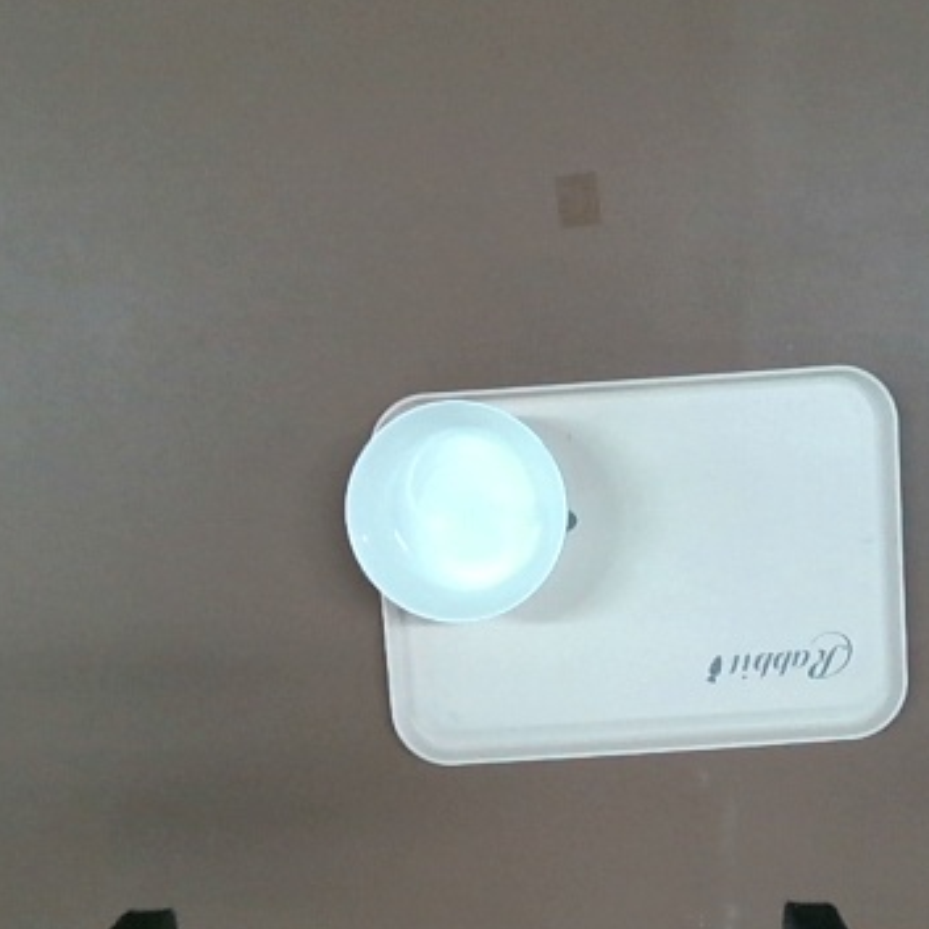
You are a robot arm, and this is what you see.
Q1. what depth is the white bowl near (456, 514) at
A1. The white bowl near (456, 514) sits about 585 mm away.

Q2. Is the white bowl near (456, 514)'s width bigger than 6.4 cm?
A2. Yes.

